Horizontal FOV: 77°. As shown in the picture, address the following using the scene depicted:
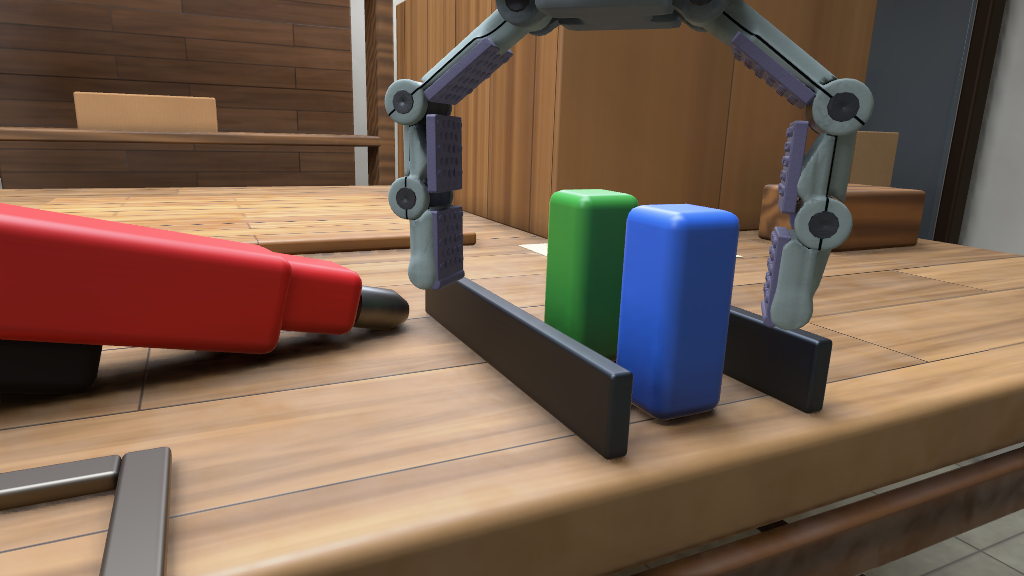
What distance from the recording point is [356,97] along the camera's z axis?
9.562 feet

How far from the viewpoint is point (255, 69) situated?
244.4 cm

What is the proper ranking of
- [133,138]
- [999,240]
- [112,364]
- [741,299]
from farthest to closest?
[999,240] > [133,138] > [741,299] > [112,364]

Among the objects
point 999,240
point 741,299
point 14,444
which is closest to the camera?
point 14,444

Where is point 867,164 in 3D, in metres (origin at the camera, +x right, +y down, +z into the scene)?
(1.095, -0.380, 1.987)

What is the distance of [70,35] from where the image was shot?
7.145ft

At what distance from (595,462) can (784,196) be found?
207mm

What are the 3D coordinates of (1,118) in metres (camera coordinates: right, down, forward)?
(-1.700, -0.564, 2.148)

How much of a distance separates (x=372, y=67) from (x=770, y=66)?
221.4cm

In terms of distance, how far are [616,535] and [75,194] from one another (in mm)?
1573

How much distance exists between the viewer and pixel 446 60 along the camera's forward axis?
0.703 feet

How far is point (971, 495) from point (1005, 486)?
0.044 m

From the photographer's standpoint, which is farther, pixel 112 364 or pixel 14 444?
pixel 112 364

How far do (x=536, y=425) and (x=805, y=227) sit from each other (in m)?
0.240

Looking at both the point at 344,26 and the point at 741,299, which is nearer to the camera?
the point at 741,299

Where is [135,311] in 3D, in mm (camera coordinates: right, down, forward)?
(-240, 15, 411)

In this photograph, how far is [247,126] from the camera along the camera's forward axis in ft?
8.124

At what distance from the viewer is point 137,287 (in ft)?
1.340

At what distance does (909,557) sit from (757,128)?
1216mm

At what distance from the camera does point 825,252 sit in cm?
18.9

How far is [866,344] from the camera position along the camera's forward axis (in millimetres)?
565

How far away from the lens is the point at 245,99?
245.2 centimetres

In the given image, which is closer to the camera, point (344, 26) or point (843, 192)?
point (843, 192)
